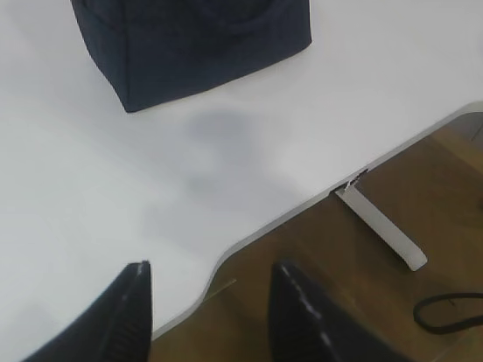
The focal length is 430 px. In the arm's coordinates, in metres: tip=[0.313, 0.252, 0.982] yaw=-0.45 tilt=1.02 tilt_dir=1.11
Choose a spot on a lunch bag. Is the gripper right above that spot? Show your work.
Lunch bag: pixel (186, 37)
Going straight down, the gripper lands: below the picture
Error right in the picture ≈ -0.017 m
Error up in the picture ≈ 0.268 m
Picture right, in the arm's axes = (cos(yaw), sin(yaw)) = (cos(-0.45), sin(-0.45)) = (0.900, -0.435)
Picture up, in the arm's axes = (-sin(yaw), cos(yaw)) = (0.435, 0.900)
Move = error right · picture right + error up · picture up = -0.017 · (0.900, -0.435) + 0.268 · (0.435, 0.900) = (0.101, 0.249) m
Target = tip + move = (0.313, 0.252) + (0.101, 0.249) = (0.414, 0.501) m
Distance to move = √(0.101² + 0.249²) = 0.269 m
Lined up (within 0.02 m)? 0.269 ≥ 0.02, so no
